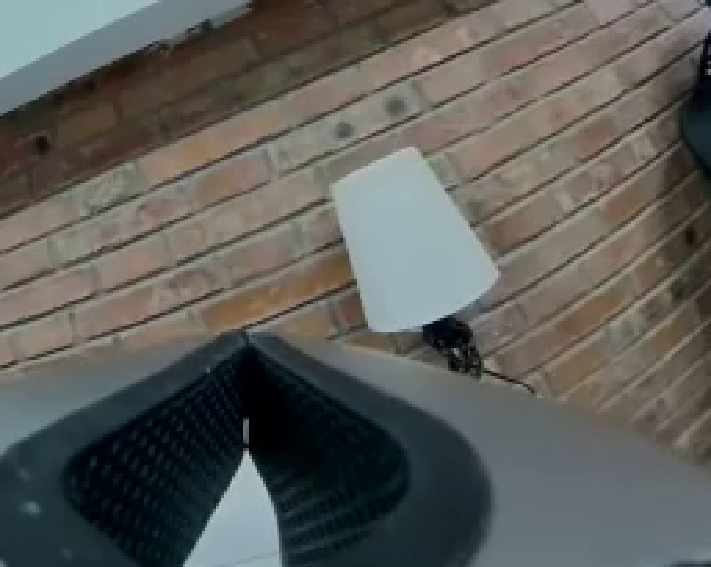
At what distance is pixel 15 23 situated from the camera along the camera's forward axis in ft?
1.162

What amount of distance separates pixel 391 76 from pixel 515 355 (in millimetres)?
451

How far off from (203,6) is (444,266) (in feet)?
1.468

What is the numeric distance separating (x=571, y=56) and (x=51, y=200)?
87.5 cm

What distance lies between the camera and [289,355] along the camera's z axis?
0.103 meters

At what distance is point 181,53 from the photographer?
0.522 m

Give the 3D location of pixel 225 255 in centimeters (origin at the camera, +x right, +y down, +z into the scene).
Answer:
(-18.0, -3.3, 57.7)

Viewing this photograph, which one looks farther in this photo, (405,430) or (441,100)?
(441,100)

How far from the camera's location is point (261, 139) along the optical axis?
1.840 ft

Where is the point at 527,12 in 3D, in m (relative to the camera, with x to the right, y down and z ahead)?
(0.309, -0.415, 0.593)

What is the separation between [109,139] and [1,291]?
313mm

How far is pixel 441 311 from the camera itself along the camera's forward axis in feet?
1.472

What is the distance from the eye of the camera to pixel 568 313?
2.158ft

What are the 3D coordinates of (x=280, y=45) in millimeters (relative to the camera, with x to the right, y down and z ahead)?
(-100, -348, 543)

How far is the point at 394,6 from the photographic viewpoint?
560 mm

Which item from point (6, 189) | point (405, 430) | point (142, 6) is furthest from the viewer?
point (6, 189)

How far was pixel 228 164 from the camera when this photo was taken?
0.559m

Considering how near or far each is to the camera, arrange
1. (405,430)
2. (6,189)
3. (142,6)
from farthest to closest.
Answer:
(6,189) → (142,6) → (405,430)

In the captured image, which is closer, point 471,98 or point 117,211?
point 117,211

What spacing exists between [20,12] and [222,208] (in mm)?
407

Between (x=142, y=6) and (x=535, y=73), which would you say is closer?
(x=142, y=6)

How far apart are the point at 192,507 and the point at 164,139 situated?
0.562 meters

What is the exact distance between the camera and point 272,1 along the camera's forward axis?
0.529 meters
